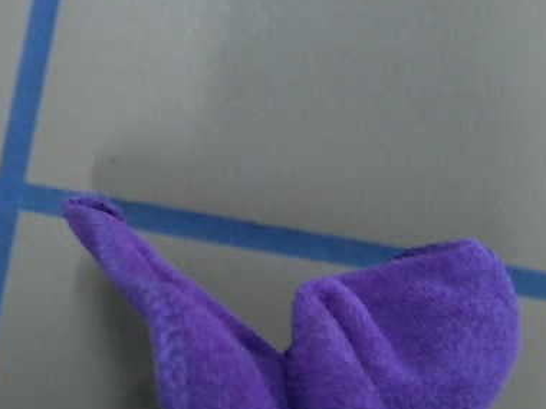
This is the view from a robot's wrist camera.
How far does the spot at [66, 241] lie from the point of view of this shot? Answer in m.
About 0.231 metres
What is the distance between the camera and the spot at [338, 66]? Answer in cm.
About 25.0 centimetres
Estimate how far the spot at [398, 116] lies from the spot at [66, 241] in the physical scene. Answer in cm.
About 12.9 centimetres
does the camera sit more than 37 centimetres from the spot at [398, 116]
No
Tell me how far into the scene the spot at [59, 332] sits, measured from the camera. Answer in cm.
About 22.8 centimetres
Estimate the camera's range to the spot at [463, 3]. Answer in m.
About 0.258 metres
